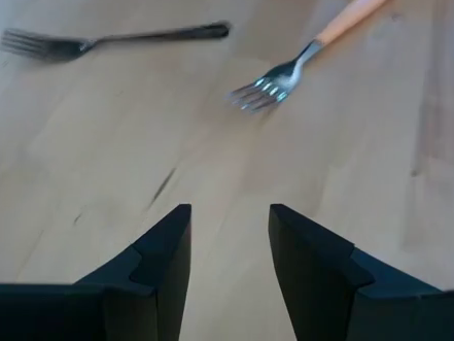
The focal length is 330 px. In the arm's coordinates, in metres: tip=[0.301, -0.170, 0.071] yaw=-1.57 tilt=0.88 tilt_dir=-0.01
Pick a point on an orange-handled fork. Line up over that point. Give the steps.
Orange-handled fork: pixel (318, 46)
Spot straight below the gripper: (216, 271)
Gap right in the picture ≈ 0.080 m
Gap up in the picture ≈ 0.160 m
Picture right, in the arm's axes = (cos(yaw), sin(yaw)) = (cos(-1.57), sin(-1.57)) = (0.001, -1.000)
Picture up, in the arm's axes = (-sin(yaw), cos(yaw)) = (1.000, 0.001)
Move = gap right × picture right + gap up × picture up = 0.080 × (0.001, -1.000) + 0.160 × (1.000, 0.001) = (0.160, -0.080) m
Goal = tip + move = (0.301, -0.170) + (0.160, -0.080) = (0.461, -0.250) m
Length of the move = √(0.160² + (-0.080)²) = 0.179 m
Already lined up (within 0.02 m)? 0.179 ≥ 0.02, so no
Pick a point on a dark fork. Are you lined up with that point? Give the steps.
Dark fork: pixel (113, 40)
Spot straight below the gripper: (216, 271)
Gap right in the picture ≈ -0.077 m
Gap up in the picture ≈ 0.177 m
Picture right, in the arm's axes = (cos(yaw), sin(yaw)) = (cos(-1.57), sin(-1.57)) = (0.001, -1.000)
Picture up, in the arm's axes = (-sin(yaw), cos(yaw)) = (1.000, 0.001)
Move = gap right × picture right + gap up × picture up = -0.077 × (0.001, -1.000) + 0.177 × (1.000, 0.001) = (0.177, 0.077) m
Goal = tip + move = (0.301, -0.170) + (0.177, 0.077) = (0.478, -0.093) m
Length of the move = √(0.177² + 0.077²) = 0.193 m
Lined up (within 0.02 m)? 0.193 ≥ 0.02, so no
